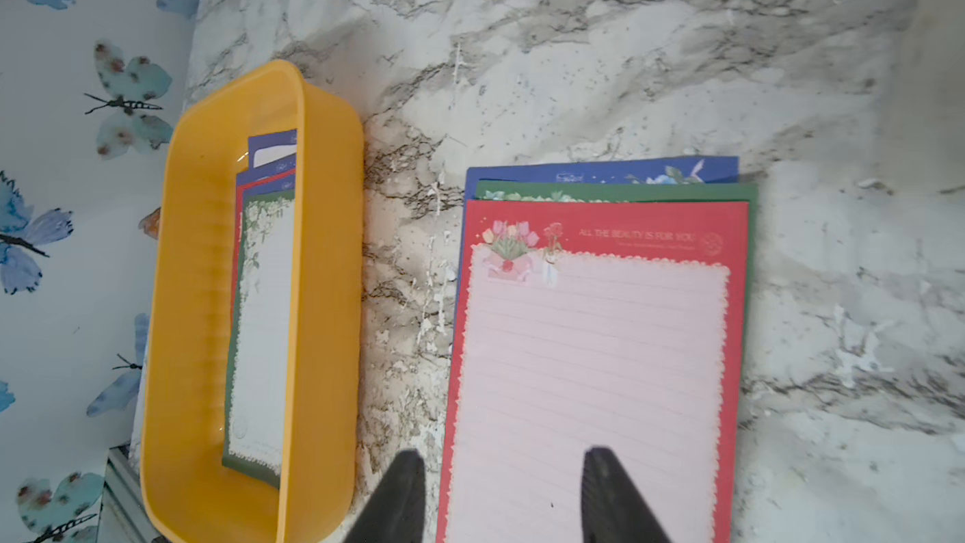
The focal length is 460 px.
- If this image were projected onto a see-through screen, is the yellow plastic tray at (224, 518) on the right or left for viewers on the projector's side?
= left
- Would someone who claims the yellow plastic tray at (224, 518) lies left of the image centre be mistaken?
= no
